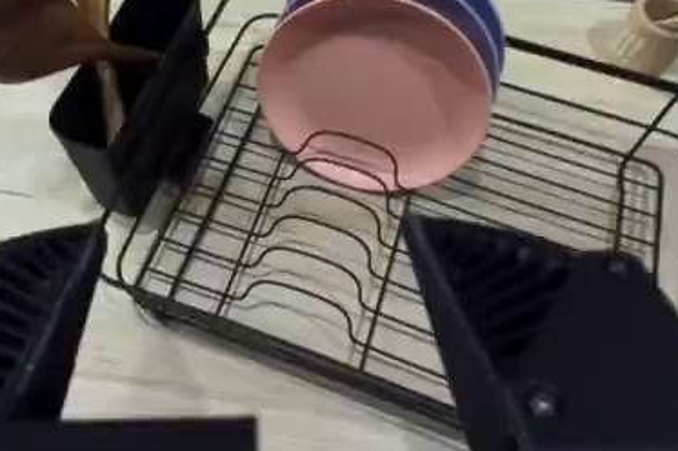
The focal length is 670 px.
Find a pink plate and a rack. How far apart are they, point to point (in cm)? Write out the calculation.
Pink plate: at (373, 79), depth ≈ 50.2 cm
Rack: at (264, 257), depth ≈ 52.3 cm
Gap in the image plane ≈ 16.0 cm
Depth gap = 52.3 − 50.2 = 2.1 cm
Straight-line distance = √(gap in the image plane² + depth gap²) = √(16.0² + 2.1²) = 16.1 cm
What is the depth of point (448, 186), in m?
0.560
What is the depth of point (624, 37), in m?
0.612
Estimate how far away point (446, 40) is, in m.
0.458
